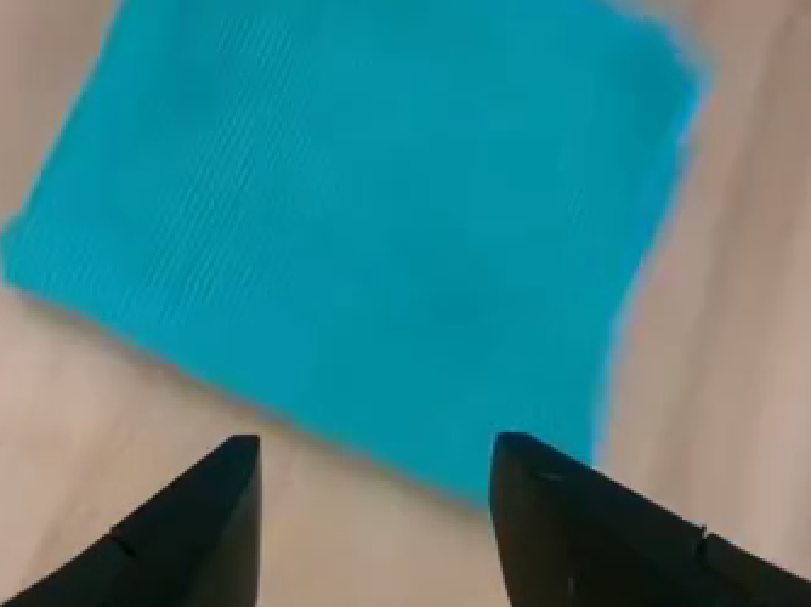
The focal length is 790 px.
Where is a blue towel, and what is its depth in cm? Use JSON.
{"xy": [346, 212], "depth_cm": 20.3}
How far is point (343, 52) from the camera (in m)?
0.210
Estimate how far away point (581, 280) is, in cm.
21.2
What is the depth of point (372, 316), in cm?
20.0
